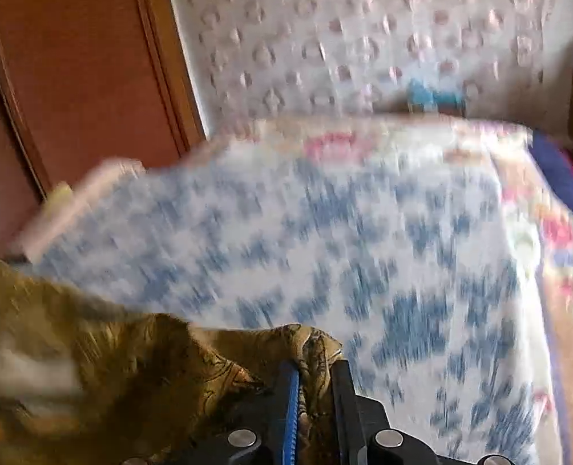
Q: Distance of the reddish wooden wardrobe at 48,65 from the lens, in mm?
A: 853 millimeters
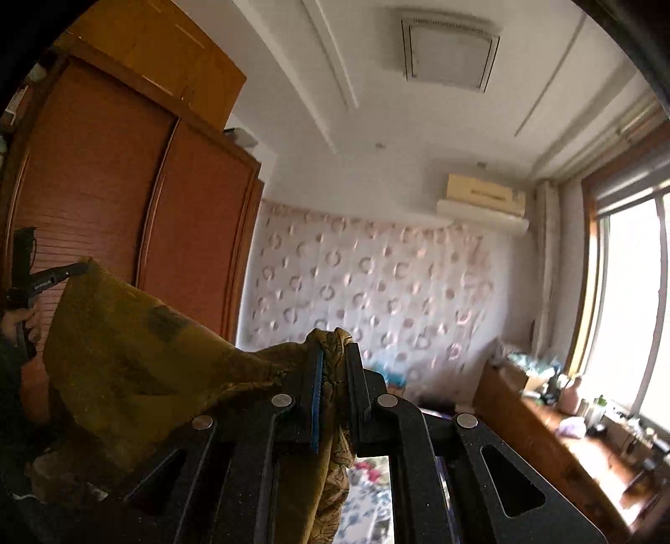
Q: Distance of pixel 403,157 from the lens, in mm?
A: 2221 millimeters
